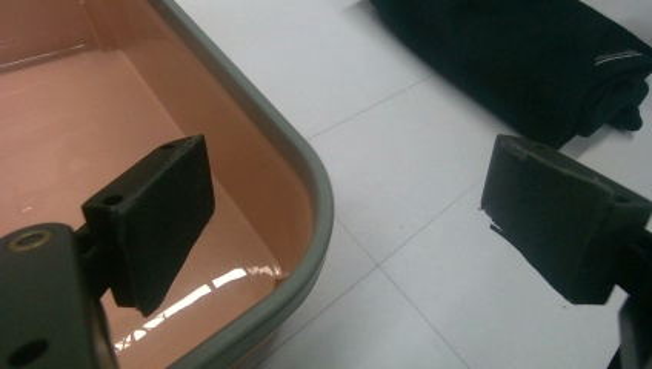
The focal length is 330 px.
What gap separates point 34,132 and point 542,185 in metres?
0.258

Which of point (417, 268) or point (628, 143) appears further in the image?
point (628, 143)

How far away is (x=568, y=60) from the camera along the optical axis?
0.235m

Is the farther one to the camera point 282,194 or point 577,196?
point 282,194

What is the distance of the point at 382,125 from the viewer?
0.240 metres

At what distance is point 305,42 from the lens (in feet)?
0.936

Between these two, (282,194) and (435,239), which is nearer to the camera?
(282,194)

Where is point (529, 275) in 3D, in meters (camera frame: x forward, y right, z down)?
(0.187, 0.114, 0.051)

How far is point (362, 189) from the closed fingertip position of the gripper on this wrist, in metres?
0.100

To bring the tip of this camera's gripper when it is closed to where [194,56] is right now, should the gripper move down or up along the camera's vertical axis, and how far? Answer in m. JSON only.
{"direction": "up", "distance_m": 0.049}

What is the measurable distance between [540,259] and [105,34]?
29.2 centimetres

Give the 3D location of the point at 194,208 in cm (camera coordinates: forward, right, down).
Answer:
(8.9, -3.5, 0.6)

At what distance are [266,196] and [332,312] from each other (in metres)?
0.067

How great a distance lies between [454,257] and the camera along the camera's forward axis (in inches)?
7.37

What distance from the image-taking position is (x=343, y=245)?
0.604 feet

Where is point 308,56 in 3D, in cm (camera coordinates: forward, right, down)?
(27.5, -1.5, -10.6)

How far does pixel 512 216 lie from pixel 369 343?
10.0 cm

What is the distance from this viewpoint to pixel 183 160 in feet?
0.270

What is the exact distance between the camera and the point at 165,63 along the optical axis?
17.9 cm

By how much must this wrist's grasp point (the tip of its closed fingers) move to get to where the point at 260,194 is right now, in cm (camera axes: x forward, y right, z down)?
(4.2, -3.4, 0.9)

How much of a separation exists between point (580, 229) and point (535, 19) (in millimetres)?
268

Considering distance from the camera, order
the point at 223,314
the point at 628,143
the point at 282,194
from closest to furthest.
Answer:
the point at 282,194 → the point at 223,314 → the point at 628,143

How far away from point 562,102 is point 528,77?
2.9cm

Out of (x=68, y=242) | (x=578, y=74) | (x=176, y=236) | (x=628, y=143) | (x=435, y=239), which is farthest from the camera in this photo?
(x=628, y=143)

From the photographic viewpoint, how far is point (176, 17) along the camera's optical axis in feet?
0.450

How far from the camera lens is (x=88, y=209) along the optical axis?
63mm

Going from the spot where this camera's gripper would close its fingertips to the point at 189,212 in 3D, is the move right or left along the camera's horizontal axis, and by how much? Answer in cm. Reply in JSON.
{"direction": "left", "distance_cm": 4.0}
